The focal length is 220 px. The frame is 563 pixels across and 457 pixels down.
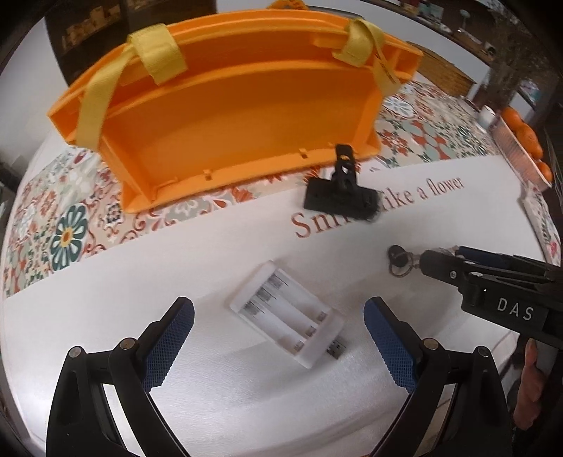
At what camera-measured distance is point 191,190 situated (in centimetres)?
18.4

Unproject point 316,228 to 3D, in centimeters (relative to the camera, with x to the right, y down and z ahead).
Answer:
(3.4, -0.9, 18.9)

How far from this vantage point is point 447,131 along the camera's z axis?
287mm

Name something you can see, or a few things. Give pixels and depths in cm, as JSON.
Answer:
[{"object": "white battery charger", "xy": [286, 313], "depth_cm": 15.3}]

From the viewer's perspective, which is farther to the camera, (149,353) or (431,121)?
(431,121)

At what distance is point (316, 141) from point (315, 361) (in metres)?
0.193

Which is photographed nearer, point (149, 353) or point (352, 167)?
point (149, 353)

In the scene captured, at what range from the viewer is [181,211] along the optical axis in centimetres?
19.3

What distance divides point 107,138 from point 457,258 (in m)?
0.249

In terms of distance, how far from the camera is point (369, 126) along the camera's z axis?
0.176 metres

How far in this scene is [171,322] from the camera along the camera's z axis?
0.083m

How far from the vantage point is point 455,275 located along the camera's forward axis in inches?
4.08

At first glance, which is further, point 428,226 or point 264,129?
point 428,226

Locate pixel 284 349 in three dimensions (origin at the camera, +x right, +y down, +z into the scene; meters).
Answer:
(0.004, 0.080, 0.142)

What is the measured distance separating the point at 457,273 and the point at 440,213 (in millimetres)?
140

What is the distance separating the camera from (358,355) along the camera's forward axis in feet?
0.477

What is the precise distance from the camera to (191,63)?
86mm

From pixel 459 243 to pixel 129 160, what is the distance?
34.2cm
